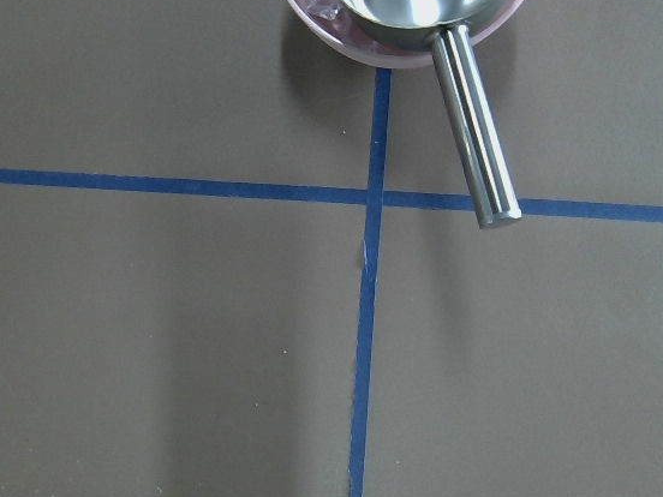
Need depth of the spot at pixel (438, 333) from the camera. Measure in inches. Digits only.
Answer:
14.0
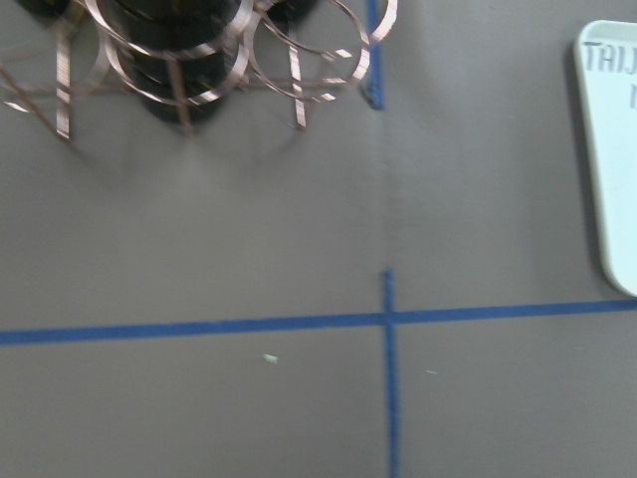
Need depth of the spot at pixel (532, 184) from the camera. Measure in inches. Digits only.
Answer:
16.2
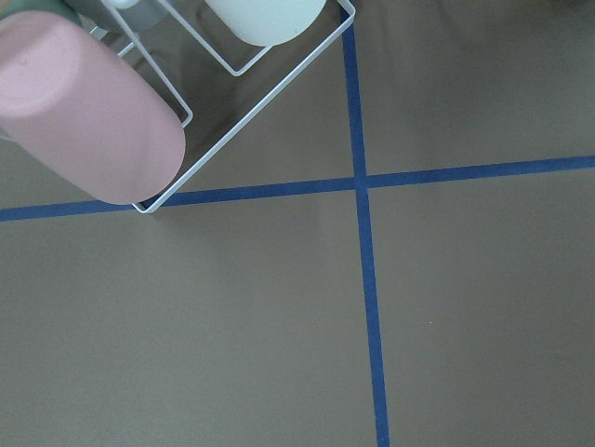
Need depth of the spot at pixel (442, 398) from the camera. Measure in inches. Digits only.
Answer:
13.4
